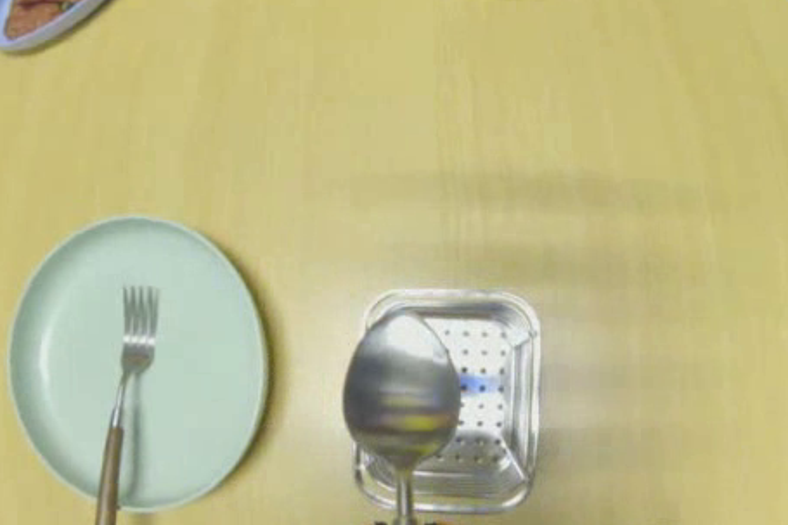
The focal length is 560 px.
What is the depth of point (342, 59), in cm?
37.2
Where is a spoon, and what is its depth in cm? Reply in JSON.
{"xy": [402, 401], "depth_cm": 16.4}
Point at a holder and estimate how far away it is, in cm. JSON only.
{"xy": [492, 387], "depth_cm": 30.8}
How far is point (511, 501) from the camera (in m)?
0.29
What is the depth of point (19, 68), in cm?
39.9
